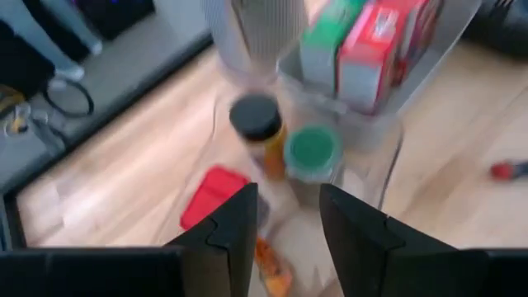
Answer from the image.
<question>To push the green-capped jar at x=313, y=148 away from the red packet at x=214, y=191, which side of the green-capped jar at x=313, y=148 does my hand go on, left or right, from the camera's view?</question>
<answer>Left.</answer>
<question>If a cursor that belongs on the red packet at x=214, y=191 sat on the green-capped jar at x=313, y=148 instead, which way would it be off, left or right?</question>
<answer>Right.</answer>
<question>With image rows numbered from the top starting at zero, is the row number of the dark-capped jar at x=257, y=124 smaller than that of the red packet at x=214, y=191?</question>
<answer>Yes.</answer>
